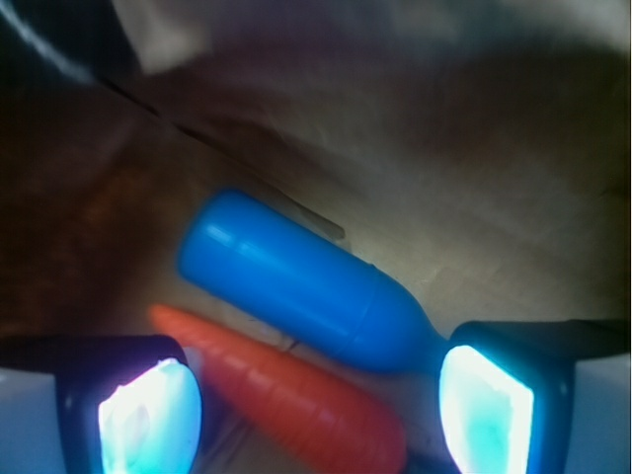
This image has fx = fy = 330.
the spot at pixel x=386, y=245 distance from lens: 12.6 cm
sensor-to-spot at pixel x=456, y=151 distance: 10.3 cm
sensor-to-spot at pixel x=144, y=315 distance: 13.1 cm
